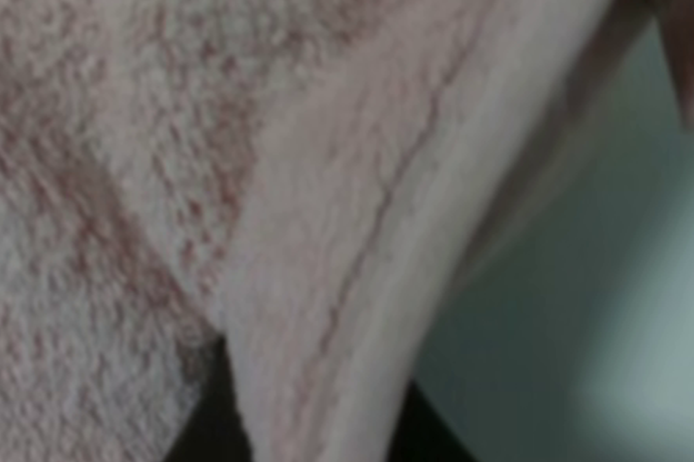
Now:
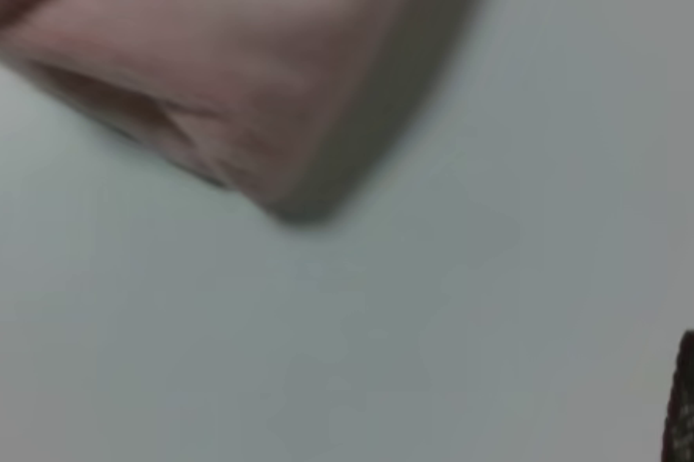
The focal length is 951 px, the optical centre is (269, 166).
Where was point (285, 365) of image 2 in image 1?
out of view
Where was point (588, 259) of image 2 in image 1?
out of view
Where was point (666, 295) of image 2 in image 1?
out of view
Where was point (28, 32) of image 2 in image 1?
out of view
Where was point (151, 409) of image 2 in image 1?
out of view
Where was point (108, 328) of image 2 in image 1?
out of view
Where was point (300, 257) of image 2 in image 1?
out of view
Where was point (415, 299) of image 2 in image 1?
out of view
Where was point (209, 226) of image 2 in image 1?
out of view
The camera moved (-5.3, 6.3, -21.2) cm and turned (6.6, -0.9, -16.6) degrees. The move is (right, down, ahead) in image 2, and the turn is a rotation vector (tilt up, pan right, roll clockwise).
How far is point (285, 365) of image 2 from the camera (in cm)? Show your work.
Same point in image 1: out of view, so can't triangulate
Depth by eye ≈ 31.8 cm
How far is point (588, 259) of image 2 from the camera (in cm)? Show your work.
Same point in image 1: out of view, so can't triangulate
Depth by eye ≈ 31.7 cm
